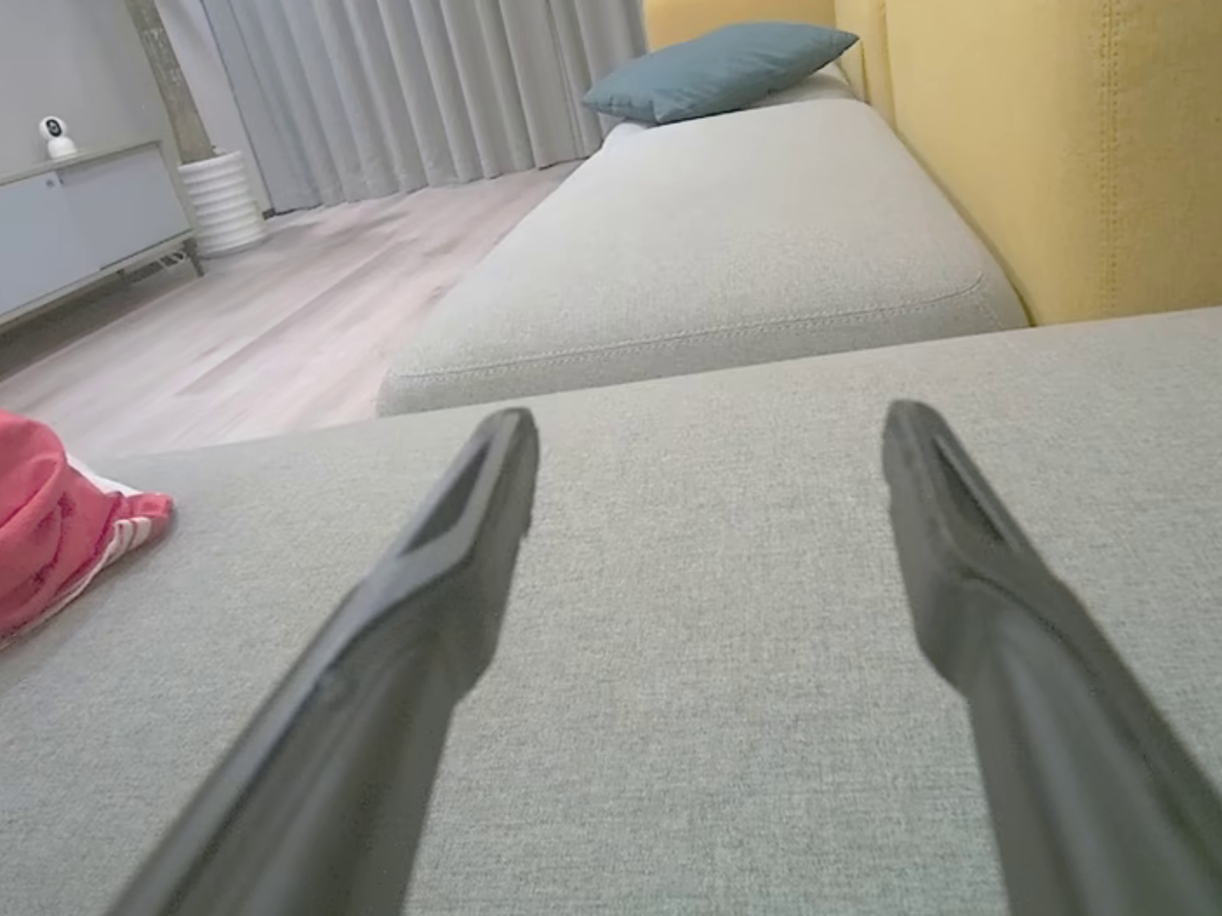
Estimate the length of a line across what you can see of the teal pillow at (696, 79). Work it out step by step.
Physical size ≈ 51.6 cm
Edge pixels: (606, 112), (839, 29)
Size in pixels = sqrt((839 - 606)^2 + (112 - 29)^2) = 247 px
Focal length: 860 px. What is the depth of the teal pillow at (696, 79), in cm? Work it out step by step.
Depth = focal length * physical size / size in pixels = 860 * 51.6 / 247 = 179.7 cm
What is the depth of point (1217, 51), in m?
0.512
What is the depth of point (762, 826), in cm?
21.9
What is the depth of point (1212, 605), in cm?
25.5
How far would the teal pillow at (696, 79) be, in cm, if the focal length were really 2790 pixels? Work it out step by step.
Depth = focal length * physical size / size in pixels = 2790 * 51.6 / 247 = 582.9 cm
